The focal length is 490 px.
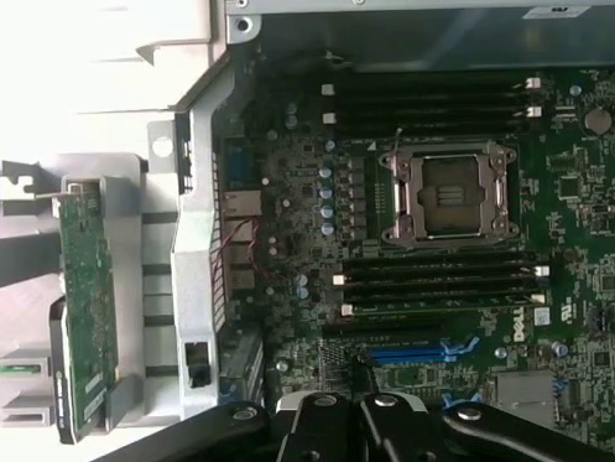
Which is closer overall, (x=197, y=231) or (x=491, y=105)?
(x=197, y=231)

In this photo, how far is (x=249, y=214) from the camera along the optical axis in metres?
0.33

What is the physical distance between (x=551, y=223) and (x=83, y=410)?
349mm

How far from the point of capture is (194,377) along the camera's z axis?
0.21m

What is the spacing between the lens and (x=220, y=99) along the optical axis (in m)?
0.22

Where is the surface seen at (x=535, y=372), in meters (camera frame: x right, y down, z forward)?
(0.172, 0.106, 0.363)

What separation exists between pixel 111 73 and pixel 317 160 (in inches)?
6.77

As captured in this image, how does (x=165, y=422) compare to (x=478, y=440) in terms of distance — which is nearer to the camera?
(x=478, y=440)

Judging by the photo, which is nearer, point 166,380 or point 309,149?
point 309,149

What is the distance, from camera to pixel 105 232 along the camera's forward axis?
0.38 metres

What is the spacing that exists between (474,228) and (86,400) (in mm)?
290

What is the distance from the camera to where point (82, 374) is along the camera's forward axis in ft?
1.03

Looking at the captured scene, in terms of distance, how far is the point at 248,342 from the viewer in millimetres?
319

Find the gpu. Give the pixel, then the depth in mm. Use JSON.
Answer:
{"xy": [86, 307], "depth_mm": 319}

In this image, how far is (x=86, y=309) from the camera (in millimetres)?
319

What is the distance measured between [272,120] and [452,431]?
287 mm

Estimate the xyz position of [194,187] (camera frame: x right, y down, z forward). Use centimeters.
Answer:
(-5.1, -2.0, 22.4)

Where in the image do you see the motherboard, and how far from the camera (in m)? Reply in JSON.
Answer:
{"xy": [573, 197], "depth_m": 0.358}

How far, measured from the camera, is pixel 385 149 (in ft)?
1.16
